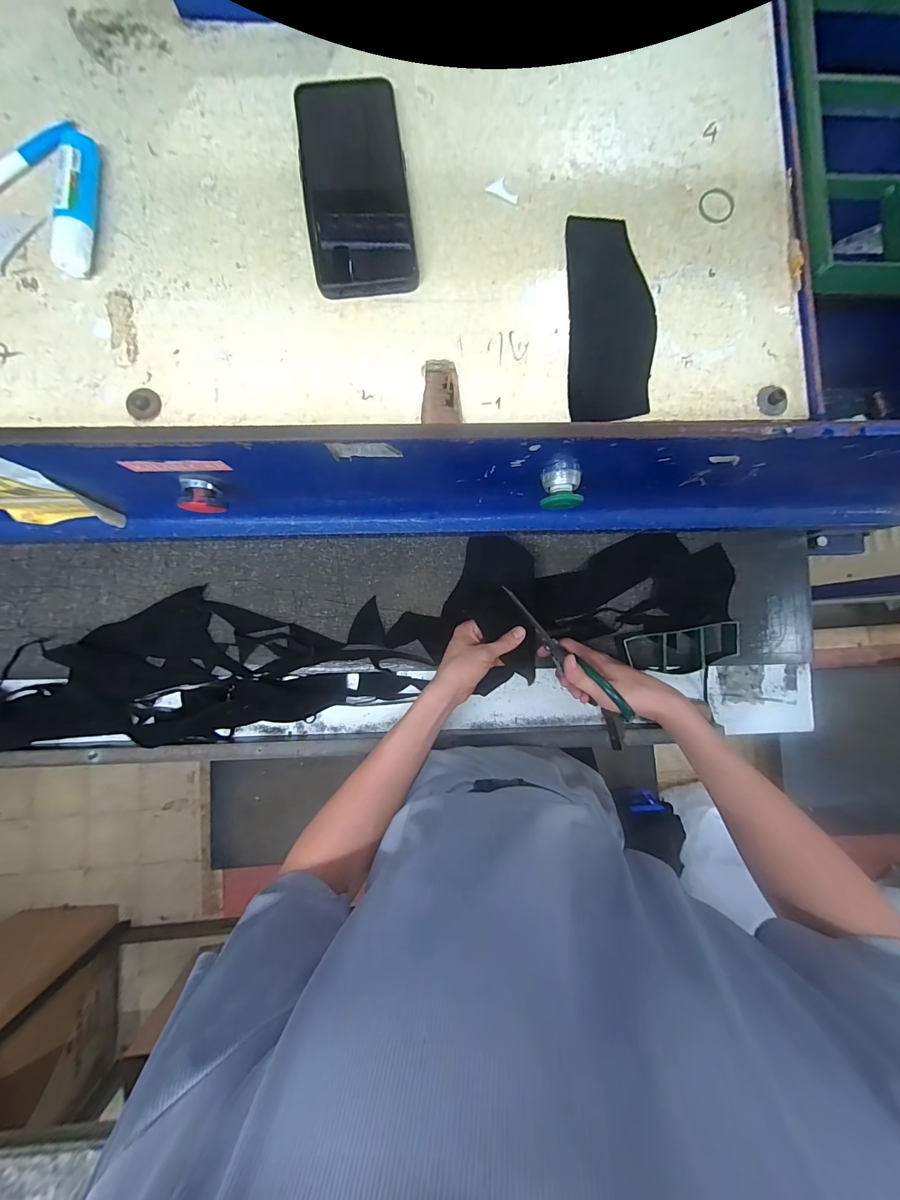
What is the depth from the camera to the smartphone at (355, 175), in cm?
29.5
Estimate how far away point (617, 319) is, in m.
0.298
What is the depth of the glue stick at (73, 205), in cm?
28.2
